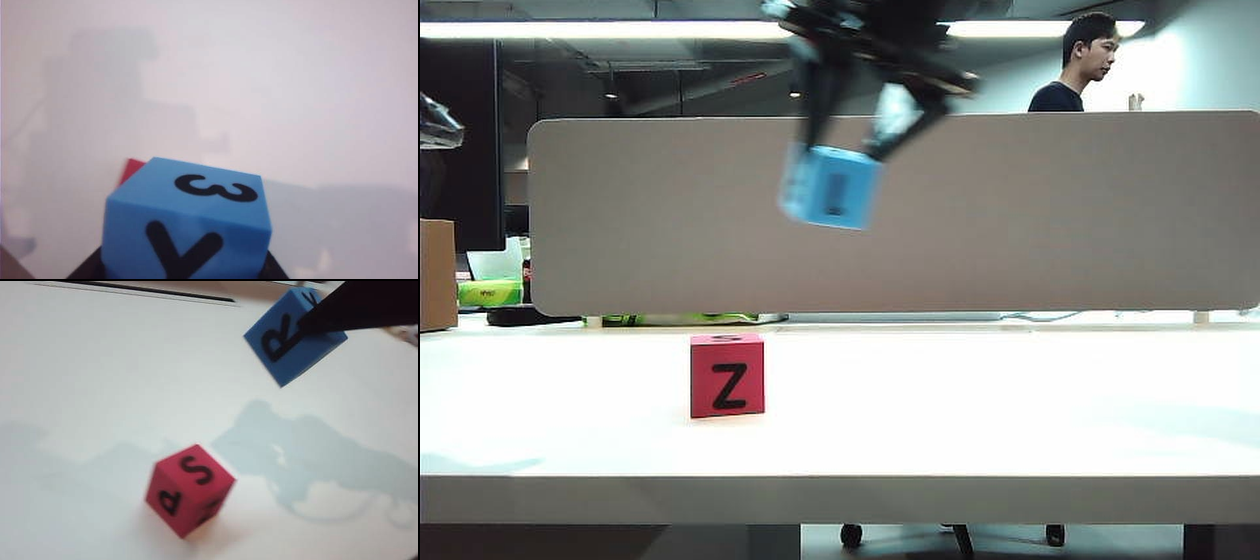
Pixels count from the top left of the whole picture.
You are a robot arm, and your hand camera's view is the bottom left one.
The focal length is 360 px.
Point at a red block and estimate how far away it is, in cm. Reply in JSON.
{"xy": [189, 489], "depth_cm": 29.7}
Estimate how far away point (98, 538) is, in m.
0.29
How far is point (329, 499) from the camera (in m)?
0.43
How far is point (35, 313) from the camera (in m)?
0.49
